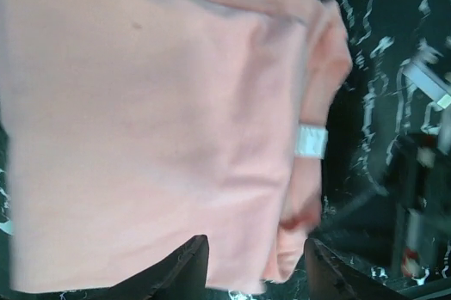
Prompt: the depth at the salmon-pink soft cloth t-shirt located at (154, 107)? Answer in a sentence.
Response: Seen from the camera, the salmon-pink soft cloth t-shirt located at (154, 107) lies at a depth of 22.7 centimetres.

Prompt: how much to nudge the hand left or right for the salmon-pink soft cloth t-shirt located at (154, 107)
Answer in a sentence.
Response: The horizontal offset in the image from the tool tip to the salmon-pink soft cloth t-shirt located at (154, 107) is 7.1 centimetres left.

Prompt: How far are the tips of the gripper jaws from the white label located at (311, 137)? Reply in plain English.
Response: Straight-line range from the fingertips to the white label located at (311, 137): 15.9 centimetres.

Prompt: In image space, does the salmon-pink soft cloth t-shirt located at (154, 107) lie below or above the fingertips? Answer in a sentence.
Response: The salmon-pink soft cloth t-shirt located at (154, 107) appears above the fingertips in the image.

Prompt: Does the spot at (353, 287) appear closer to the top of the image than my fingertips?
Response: No.

